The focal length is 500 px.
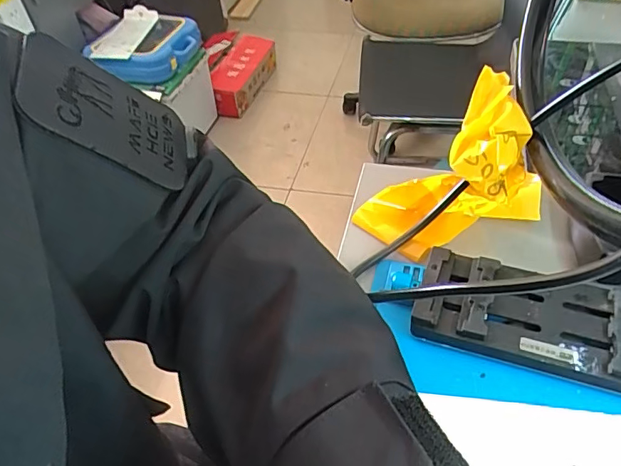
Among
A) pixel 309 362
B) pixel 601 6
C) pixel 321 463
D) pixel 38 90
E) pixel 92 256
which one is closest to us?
pixel 321 463

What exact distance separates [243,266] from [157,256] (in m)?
0.047

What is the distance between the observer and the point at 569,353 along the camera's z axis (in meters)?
0.258

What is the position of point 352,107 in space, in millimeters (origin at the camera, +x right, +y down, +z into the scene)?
(146, -434, 1723)

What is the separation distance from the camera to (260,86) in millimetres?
1845

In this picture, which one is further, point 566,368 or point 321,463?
point 566,368

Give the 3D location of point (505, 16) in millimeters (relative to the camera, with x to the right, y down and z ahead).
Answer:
(530, -588, 1327)

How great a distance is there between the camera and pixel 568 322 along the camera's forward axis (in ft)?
0.892

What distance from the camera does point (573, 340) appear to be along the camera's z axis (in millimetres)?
264

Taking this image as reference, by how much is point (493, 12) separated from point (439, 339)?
4.223ft

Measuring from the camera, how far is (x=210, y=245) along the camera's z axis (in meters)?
0.271

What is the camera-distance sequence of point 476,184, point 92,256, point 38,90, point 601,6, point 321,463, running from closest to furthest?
1. point 321,463
2. point 38,90
3. point 92,256
4. point 476,184
5. point 601,6

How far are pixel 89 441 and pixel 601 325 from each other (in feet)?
0.909

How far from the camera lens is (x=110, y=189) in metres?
0.244

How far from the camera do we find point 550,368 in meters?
0.260

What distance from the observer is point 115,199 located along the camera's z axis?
24.7cm

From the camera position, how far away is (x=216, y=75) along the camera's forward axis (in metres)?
1.718

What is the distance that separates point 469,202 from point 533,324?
0.102 meters

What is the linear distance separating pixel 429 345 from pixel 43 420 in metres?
0.194

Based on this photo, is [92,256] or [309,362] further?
[92,256]

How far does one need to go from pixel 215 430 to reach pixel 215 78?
5.346 feet

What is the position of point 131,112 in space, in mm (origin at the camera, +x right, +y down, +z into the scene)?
(-94, -63, 273)

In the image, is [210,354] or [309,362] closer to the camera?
[309,362]
